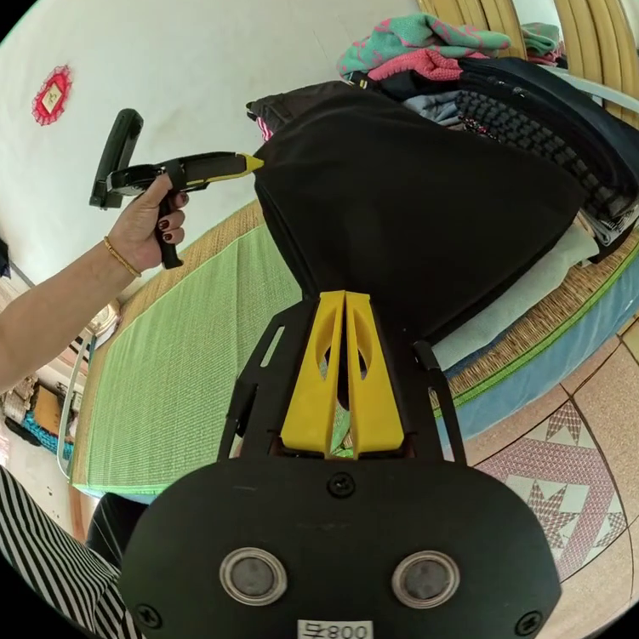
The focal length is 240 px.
Between point (255,107) and point (395,503), the nearer to the camera turns out to be point (395,503).
Between point (428,447) and point (484,129), the nearer to the camera turns out to be point (428,447).
Between point (372,402) and point (504,116), the nearer to the camera turns out to be point (372,402).
